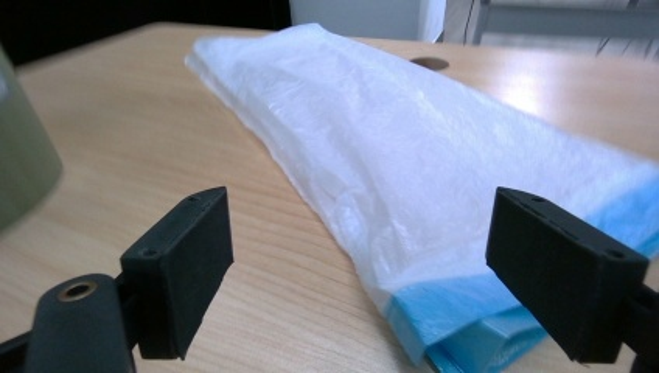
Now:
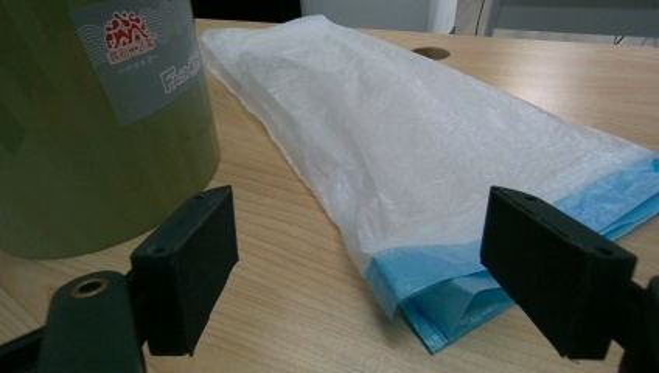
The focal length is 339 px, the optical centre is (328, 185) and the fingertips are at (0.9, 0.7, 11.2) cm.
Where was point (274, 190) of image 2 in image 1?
[278, 214]
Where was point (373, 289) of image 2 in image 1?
[394, 330]
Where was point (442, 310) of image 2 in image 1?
[471, 354]
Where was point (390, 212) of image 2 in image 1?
[404, 239]
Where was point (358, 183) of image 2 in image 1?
[369, 208]
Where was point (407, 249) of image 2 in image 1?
[428, 284]
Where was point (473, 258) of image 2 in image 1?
[498, 293]
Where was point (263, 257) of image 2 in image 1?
[270, 291]
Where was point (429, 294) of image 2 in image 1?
[457, 337]
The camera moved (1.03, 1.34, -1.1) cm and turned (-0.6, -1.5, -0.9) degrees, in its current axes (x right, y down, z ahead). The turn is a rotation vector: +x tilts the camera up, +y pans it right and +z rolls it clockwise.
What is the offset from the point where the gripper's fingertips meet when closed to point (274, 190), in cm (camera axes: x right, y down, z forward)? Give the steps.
Same point in image 1: (278, 214)
Lens distortion: small
Corrected for the turn = (278, 214) rotated by (0.6, 1.5, 0.9) degrees = (287, 210)
Shift in y = 210 - 190 = 20 px
Pixels from centre = 210 - 185 = 25 px
Depth = (focal length · move down - pixels from centre · move ahead) / shift = (339 · 1.34 - 25 · (-1.1)) / 20 = (454.26 - (-27.5)) / 20 = 481.76 / 20 = 24.1 cm
Right of the camera = (x - centre x) · depth / focal length = (274 - 328) · 24.1 / 339 = -3.8 cm
Down from the camera = (y - centre y) · depth / focal length = (190 - 185) · 24.1 / 339 = 0.4 cm
From the fingertips = (right, down, depth) - fingertips = (-3.8, 0.4, 24.1) - (0.9, 0.7, 11.2) = (-4.7, -0.3, 12.9) cm
Would closing now pinch that exact spot? no
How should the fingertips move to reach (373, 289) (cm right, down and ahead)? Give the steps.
Same point in image 1: (394, 330)
Lens distortion: small
Corrected for the turn = (394, 330) rotated by (0.6, 1.5, 0.9) degrees = (401, 328)
Shift in y = 328 - 289 = 39 px
Pixels from centre = 328 - 185 = 143 px
Depth = (focal length · move down - pixels from centre · move ahead) / shift = (339 · 1.34 - 143 · (-1.1)) / 39 = (454.26 - (-157.3)) / 39 = 611.56 / 39 = 15.7 cm
Right of the camera = (x - centre x) · depth / focal length = (373 - 328) · 15.7 / 339 = 2.1 cm
Down from the camera = (y - centre y) · depth / focal length = (289 - 185) · 15.7 / 339 = 4.8 cm
From the fingertips = (right, down, depth) - fingertips = (2.1, 4.8, 15.7) - (0.9, 0.7, 11.2) = (1.2, 4.1, 4.5) cm
Would closing now pinch that exact spot? no
